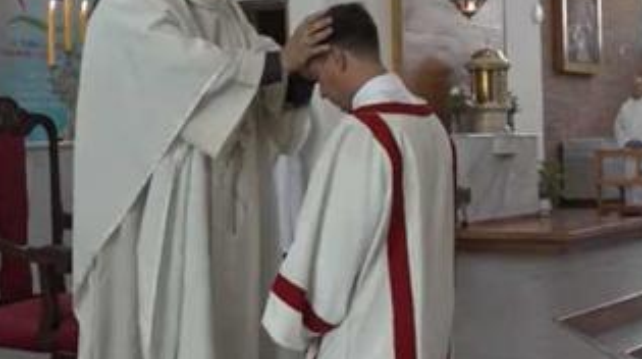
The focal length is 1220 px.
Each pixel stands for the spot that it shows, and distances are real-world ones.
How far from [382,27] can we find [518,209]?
2.38 metres

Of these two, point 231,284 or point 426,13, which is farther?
point 426,13

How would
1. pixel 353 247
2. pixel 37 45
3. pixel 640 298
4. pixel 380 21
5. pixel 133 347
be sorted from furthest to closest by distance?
pixel 380 21 → pixel 37 45 → pixel 640 298 → pixel 133 347 → pixel 353 247

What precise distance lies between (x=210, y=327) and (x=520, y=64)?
1133 centimetres

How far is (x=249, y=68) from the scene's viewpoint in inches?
118

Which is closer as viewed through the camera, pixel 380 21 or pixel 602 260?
pixel 602 260

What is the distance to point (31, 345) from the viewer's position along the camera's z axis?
3.37 meters

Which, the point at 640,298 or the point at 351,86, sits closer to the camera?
the point at 351,86

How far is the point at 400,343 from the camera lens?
2.61m

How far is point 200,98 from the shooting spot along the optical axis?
300 centimetres

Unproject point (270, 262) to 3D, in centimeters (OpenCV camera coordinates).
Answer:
(-14, 23, 336)

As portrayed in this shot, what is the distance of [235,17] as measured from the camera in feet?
11.0

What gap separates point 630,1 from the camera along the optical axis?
18.6 m

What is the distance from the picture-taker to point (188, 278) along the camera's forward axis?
3032 millimetres

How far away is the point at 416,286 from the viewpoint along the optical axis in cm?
263

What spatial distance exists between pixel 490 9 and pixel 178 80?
1021 centimetres

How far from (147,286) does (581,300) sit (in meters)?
4.39

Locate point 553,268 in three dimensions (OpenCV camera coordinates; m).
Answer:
(1.64, 0.63, 8.76)

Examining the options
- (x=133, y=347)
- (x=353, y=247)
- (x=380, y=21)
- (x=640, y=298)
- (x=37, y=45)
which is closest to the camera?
(x=353, y=247)

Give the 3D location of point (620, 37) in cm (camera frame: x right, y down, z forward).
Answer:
(436, -207, 1798)

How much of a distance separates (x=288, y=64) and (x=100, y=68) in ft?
1.82

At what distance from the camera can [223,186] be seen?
315cm

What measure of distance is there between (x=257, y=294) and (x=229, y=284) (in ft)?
0.33
